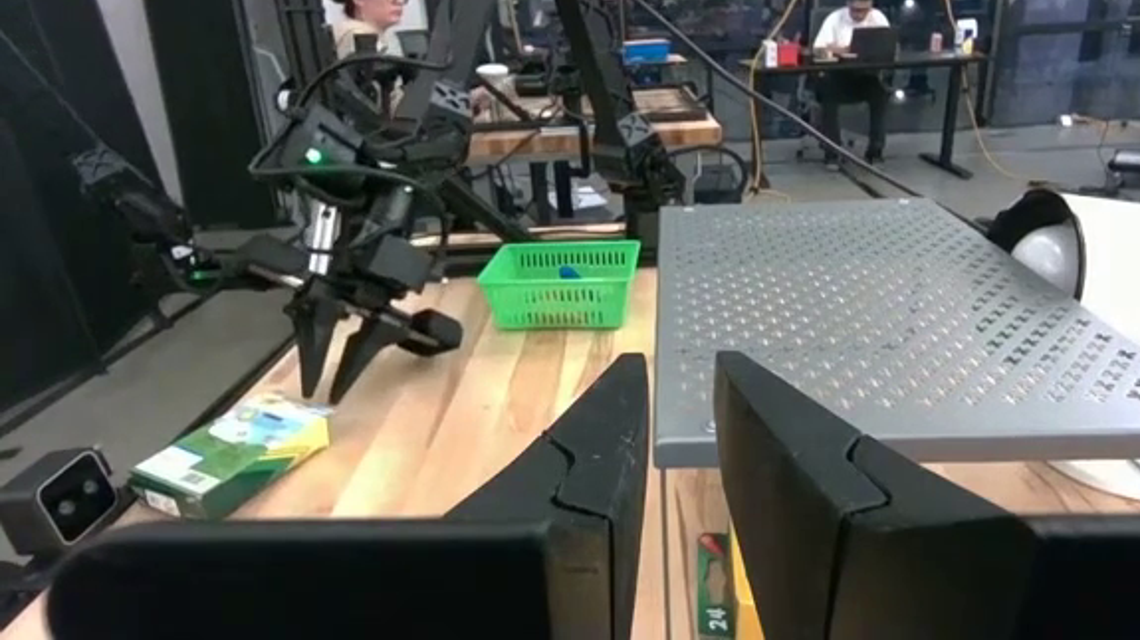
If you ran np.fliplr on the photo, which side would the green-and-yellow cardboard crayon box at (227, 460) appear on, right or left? Right.
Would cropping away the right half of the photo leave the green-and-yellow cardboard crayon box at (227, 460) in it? Yes.
